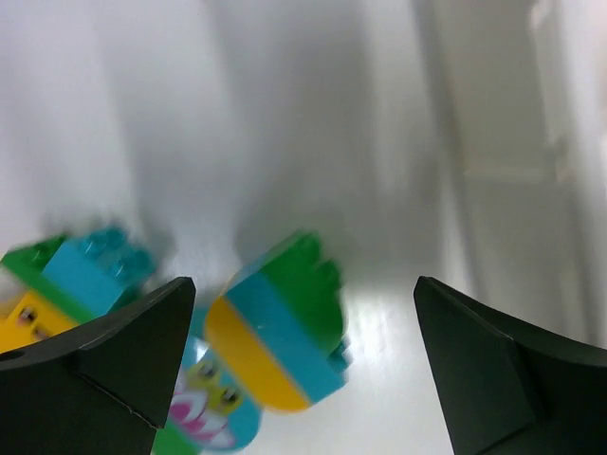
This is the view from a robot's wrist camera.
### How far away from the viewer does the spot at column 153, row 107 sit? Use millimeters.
168mm

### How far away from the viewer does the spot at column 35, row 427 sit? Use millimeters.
63mm

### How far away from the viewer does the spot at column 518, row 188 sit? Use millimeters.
166mm

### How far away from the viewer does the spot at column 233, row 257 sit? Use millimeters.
181mm

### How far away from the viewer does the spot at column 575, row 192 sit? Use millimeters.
165mm

